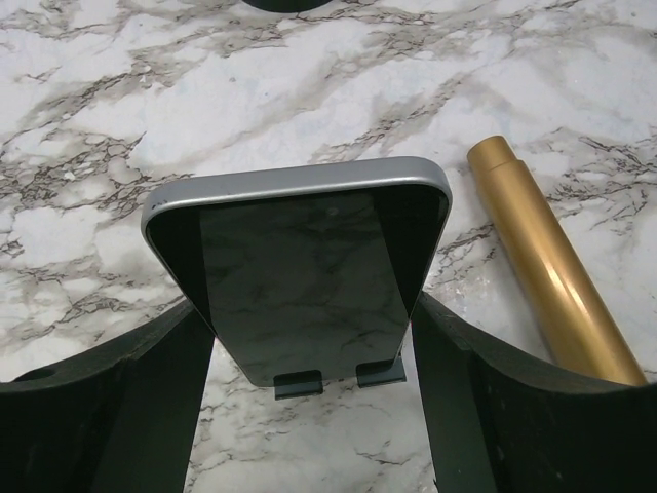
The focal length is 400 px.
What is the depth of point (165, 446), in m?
0.101
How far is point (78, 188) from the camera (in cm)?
27.0
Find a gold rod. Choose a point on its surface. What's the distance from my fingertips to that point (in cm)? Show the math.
Where the fingertips would meet: at (313, 302), depth ≈ 14.9 cm
Gold rod: at (587, 343), depth ≈ 20.4 cm
Ahead = object depth - fingertip depth = 20.4 - 14.9 = 5.5 cm
Right of the fingertips ≈ 13.8 cm
Down from the fingertips ≈ 2.8 cm
Total distance = √(ahead² + right² + down²) = √(5.5² + 13.8² + 2.8²) = 15.1 cm
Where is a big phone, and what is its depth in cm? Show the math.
Location: (302, 262)
Edge pixels: (180, 287), (430, 261)
Size in the image = √((430 - 180)² + (287 - 261)²) = 251 px
Physical size ≈ 7.0 cm
Depth = focal length × physical size / size in the image = 400 × 7.0 / 251 = 11.2 cm
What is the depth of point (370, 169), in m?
0.087
